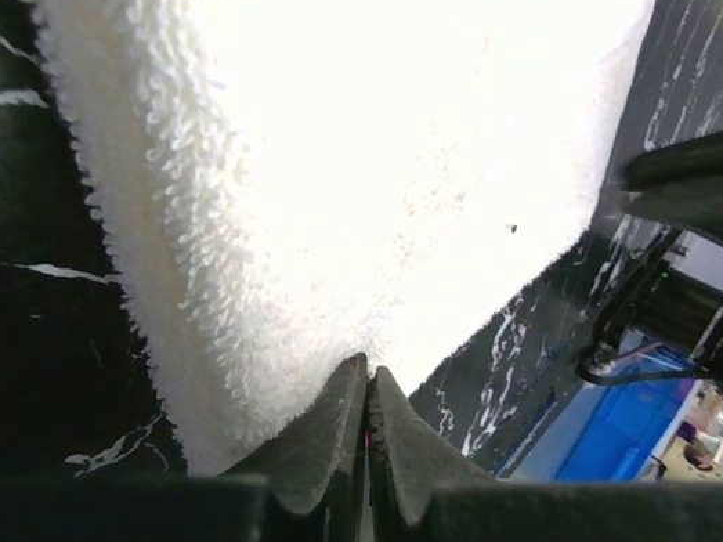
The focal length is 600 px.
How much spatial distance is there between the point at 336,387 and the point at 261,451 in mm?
34

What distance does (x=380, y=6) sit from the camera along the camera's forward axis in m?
0.103

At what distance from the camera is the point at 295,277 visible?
0.111 metres

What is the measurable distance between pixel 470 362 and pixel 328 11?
6.77 inches

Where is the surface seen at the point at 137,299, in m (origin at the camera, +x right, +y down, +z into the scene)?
(-0.034, 0.004, 0.090)

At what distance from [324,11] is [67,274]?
0.054 meters

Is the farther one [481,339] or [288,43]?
[481,339]

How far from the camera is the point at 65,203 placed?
0.075m

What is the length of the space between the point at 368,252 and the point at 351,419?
0.040 metres

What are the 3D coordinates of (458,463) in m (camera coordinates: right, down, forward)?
(0.014, 0.027, 0.082)

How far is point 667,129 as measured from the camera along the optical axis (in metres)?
0.320

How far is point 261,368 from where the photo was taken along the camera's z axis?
0.367 feet

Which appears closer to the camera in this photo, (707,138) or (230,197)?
(230,197)

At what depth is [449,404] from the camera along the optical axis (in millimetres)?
245

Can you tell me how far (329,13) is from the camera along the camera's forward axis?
0.094m

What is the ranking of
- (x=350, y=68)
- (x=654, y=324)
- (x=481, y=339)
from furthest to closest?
(x=654, y=324)
(x=481, y=339)
(x=350, y=68)

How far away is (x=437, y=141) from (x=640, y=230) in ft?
1.050

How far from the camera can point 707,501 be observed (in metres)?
0.032

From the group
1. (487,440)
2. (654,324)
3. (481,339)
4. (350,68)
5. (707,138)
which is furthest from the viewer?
(654,324)

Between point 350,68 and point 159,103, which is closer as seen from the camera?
point 159,103

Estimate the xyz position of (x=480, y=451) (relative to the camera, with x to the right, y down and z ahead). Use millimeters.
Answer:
(68, 103, 336)

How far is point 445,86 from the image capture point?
0.129 metres

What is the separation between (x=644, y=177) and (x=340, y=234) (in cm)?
12.9
